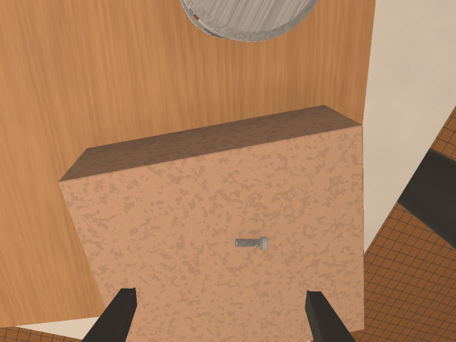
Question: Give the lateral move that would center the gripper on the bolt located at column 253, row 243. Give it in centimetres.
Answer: right by 2.0 centimetres

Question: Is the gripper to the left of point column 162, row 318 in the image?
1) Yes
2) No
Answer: 2

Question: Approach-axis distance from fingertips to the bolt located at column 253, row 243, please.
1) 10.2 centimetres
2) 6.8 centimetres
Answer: 1

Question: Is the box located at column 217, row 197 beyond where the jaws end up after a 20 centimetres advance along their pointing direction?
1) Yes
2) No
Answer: 2

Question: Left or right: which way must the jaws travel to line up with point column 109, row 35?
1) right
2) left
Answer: 2

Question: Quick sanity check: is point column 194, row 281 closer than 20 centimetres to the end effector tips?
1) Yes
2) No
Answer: 1

